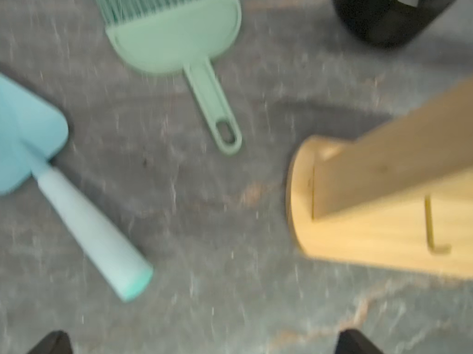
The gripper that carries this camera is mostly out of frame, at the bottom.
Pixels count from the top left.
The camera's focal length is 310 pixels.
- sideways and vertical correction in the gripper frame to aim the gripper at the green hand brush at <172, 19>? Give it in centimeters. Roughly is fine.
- Move 2 cm left and 8 cm up.
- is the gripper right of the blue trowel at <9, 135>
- Yes
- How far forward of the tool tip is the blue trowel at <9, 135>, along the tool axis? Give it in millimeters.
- Approx. 156 mm.
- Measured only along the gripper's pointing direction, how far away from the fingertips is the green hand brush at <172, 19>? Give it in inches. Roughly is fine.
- Around 9 in to go.
